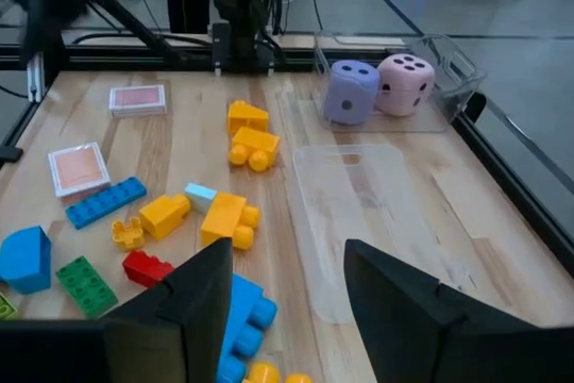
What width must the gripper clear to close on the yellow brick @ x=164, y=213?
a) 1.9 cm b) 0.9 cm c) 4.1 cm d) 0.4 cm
c
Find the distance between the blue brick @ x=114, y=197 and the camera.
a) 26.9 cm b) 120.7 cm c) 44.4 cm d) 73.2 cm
c
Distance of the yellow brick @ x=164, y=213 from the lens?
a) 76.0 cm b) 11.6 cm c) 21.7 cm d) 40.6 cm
d
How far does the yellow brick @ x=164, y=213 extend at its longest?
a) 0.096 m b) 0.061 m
b
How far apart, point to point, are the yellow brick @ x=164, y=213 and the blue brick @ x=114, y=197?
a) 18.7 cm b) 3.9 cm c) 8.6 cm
c
